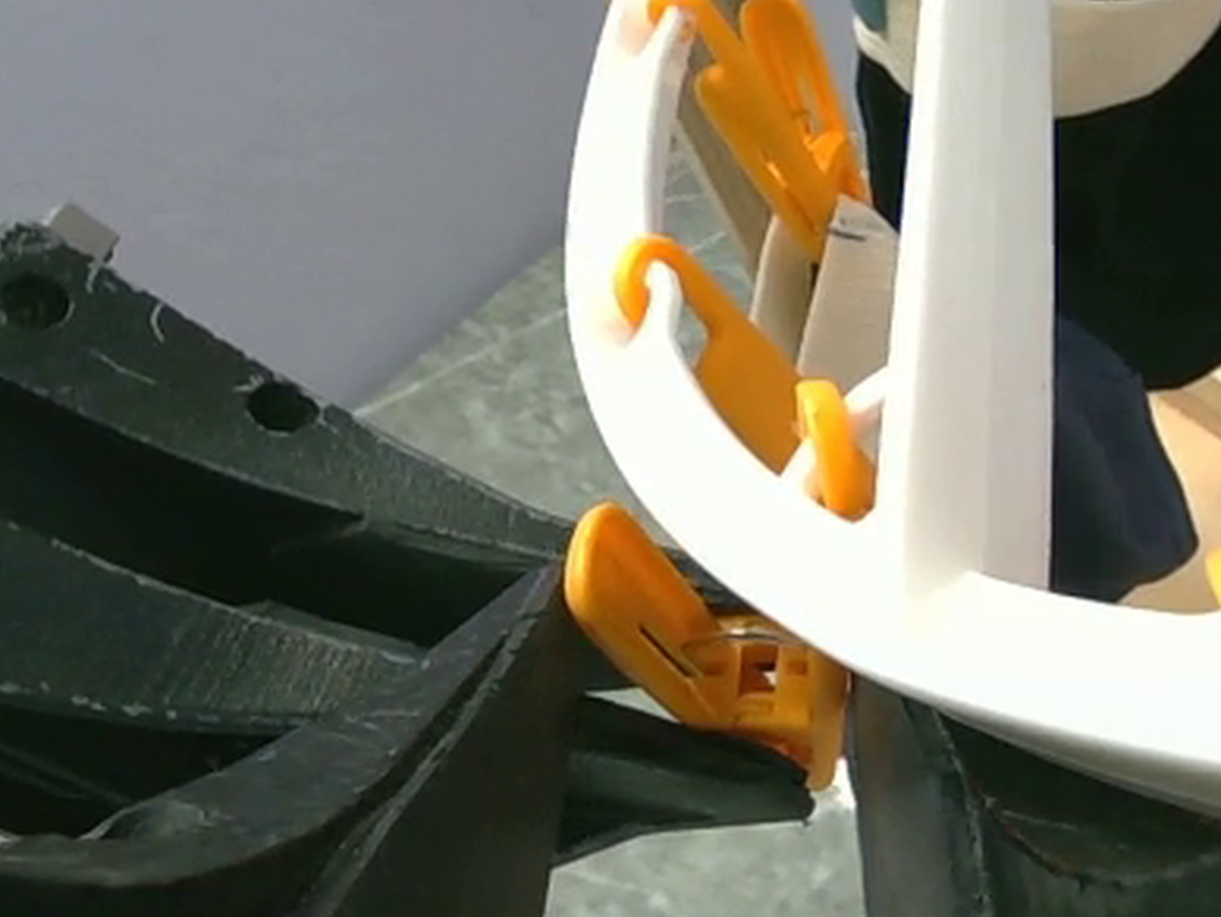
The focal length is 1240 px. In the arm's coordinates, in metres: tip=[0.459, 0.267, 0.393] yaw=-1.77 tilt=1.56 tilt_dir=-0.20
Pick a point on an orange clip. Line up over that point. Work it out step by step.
Orange clip: at (717, 673)
Spot straight below the gripper: (709, 592)
Offset right in the picture ≈ 0.003 m
Offset up in the picture ≈ -0.013 m
Picture right, in the arm's axes = (cos(yaw), sin(yaw)) = (cos(-1.77), sin(-1.77)) = (-0.198, -0.980)
Picture up, in the arm's axes = (-sin(yaw), cos(yaw)) = (0.980, -0.198)
Move = offset right × picture right + offset up × picture up = 0.003 × (-0.198, -0.980) + (-0.013) × (0.980, -0.198) = (-0.013, 0.000) m
Goal = tip + move = (0.459, 0.267) + (-0.013, 0.000) = (0.446, 0.267) m
Length of the move = √((-0.013)² + 0.000²) = 0.013 m
Lined up before the move (within 0.02 m)? 0.013 < 0.02, so yes
